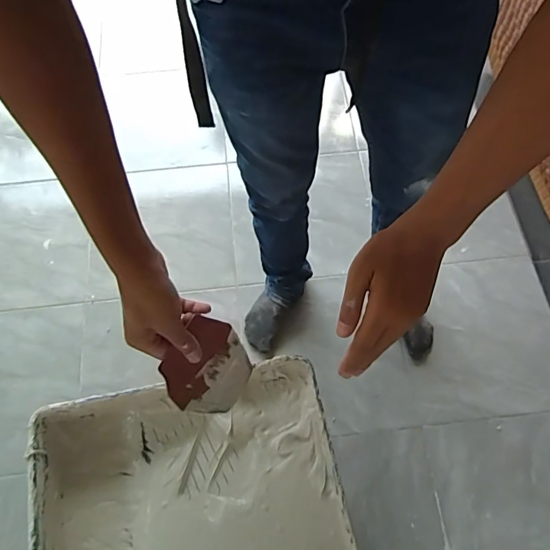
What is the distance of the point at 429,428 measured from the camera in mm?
1004

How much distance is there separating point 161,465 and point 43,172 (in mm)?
1020

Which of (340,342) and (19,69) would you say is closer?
(19,69)

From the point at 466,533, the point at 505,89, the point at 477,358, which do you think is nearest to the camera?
the point at 505,89

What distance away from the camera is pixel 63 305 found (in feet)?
3.698

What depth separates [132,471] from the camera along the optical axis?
0.566m

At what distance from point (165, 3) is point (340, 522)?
6.518ft

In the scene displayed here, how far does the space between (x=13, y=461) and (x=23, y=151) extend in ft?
2.769

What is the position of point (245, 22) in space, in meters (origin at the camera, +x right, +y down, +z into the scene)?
(-0.032, -0.274, 0.475)

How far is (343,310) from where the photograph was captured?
1.308ft

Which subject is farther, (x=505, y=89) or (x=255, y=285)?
(x=255, y=285)

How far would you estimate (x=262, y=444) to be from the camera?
0.559 m

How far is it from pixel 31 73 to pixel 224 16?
0.228 m

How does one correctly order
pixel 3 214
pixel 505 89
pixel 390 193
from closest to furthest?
pixel 505 89, pixel 390 193, pixel 3 214

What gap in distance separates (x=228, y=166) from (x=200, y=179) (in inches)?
3.49

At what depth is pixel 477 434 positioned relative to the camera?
0.998 m

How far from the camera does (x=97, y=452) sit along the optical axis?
22.80 inches

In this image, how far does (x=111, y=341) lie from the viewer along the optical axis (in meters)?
1.083

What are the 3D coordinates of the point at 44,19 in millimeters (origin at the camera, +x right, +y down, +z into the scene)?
(-168, -187, 319)

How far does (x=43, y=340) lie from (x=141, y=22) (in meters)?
1.379

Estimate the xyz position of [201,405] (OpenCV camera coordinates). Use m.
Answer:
(-0.079, 0.140, 0.467)

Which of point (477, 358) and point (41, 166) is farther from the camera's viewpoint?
point (41, 166)

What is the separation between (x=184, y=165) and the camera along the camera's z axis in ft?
4.381
